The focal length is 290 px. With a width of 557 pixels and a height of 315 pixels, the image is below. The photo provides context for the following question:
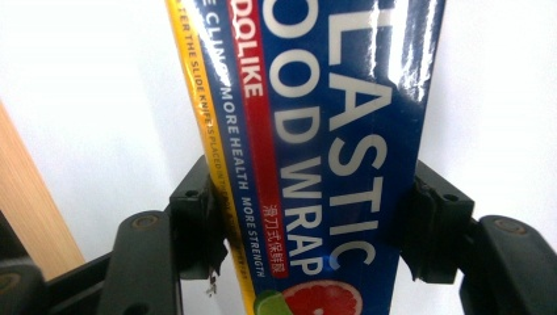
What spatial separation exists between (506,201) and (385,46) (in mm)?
207

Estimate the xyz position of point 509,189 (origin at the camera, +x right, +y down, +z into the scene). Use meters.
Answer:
(0.160, 0.023, 0.196)

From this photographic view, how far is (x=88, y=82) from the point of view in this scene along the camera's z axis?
0.141 m

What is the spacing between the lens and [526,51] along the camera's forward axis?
0.536ft

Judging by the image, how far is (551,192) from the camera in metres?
0.201

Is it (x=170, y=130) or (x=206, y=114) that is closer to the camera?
(x=206, y=114)

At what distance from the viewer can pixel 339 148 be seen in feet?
0.223

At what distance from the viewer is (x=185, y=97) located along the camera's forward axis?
15.0 centimetres

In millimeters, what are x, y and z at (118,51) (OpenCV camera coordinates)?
(-78, -51, 138)

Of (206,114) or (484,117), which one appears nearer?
(206,114)

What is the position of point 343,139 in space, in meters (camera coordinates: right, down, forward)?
(0.015, -0.004, 0.067)

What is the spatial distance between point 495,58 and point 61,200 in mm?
261

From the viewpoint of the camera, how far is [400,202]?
0.078m

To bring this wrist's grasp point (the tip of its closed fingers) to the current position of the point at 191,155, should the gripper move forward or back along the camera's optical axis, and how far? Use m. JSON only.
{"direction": "forward", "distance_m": 0.048}

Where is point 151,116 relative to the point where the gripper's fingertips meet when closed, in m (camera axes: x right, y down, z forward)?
(-0.076, -0.028, 0.038)

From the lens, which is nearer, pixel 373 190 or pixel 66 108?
pixel 373 190

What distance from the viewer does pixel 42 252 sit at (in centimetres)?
18.9

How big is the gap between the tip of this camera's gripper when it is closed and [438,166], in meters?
0.117

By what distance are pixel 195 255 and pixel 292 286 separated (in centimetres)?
3.3

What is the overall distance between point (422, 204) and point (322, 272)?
3.4cm

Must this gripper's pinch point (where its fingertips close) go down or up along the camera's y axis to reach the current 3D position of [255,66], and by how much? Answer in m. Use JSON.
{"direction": "up", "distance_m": 0.025}

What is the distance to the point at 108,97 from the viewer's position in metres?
0.145

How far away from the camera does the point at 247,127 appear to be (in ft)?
0.212

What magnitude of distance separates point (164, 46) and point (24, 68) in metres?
0.067

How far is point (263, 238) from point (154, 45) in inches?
4.47
